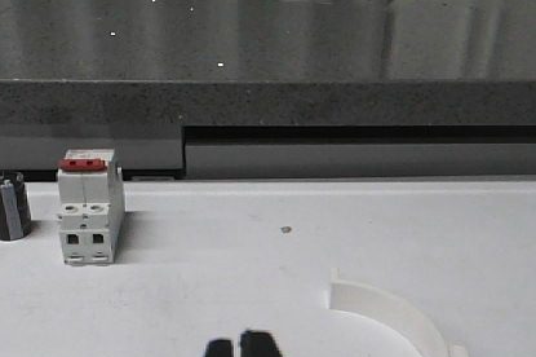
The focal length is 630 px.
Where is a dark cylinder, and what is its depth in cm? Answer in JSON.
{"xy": [3, 186], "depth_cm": 47.4}
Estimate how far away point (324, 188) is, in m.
0.566
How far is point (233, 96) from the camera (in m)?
0.527
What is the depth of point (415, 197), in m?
0.551
